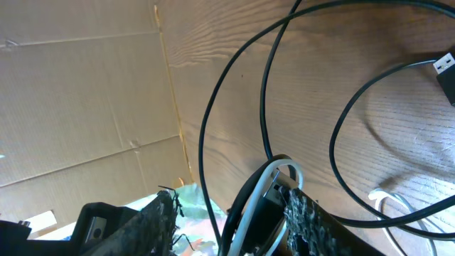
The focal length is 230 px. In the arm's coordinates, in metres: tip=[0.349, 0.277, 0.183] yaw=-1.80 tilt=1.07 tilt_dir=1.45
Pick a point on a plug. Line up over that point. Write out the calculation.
Plug: pixel (448, 82)
Spot straight below the gripper: (446, 113)
Error right in the image ~ -0.007 m
Error up in the image ~ 0.022 m
Image right, in the arm's axes = (cos(yaw), sin(yaw)) = (cos(-1.80), sin(-1.80)) = (-0.227, -0.974)
Image up, in the arm's axes = (-sin(yaw), cos(yaw)) = (0.974, -0.227)
Move = error right * image right + error up * image up = -0.007 * (-0.227, -0.974) + 0.022 * (0.974, -0.227) = (0.023, 0.002) m
Target = tip + move = (0.349, 0.277) + (0.023, 0.002) = (0.372, 0.279) m
Distance to move = sqrt(0.023**2 + 0.002**2) = 0.023 m
Lined up to begin with (within 0.02 m)? 0.023 >= 0.02, so no
